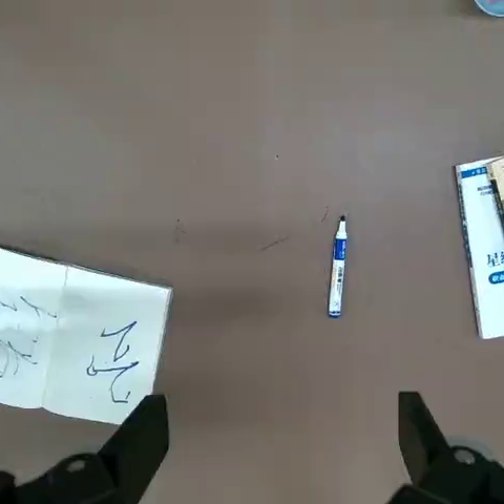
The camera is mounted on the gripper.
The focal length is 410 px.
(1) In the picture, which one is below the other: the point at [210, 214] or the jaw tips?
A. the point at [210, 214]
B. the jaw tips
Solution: B. the jaw tips
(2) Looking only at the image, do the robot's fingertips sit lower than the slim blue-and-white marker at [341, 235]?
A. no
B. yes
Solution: B. yes
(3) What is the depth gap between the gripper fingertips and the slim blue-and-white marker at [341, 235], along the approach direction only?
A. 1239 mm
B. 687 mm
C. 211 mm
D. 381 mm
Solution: D. 381 mm
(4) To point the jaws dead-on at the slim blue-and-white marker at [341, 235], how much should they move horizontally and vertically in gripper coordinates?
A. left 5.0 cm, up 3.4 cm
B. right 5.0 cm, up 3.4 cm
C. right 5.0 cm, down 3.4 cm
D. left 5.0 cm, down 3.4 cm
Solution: B. right 5.0 cm, up 3.4 cm
